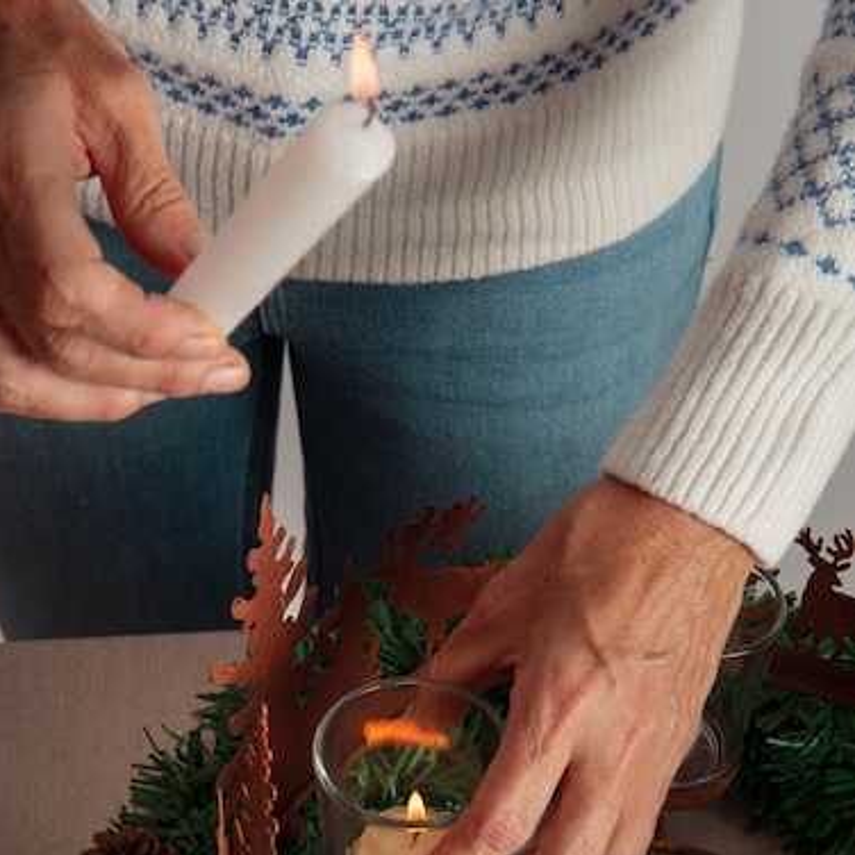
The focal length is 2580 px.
How far back from the lens is the white candle at (292,203)? (Unit: inches) Number only.
Answer: 26.2
Estimate the distance from the camera to the surface at (692,585). (Unit: inches) Number only.
Answer: 33.1
The glass votive holder at (396,808) is less than 21 inches from camera, true?
Answer: no
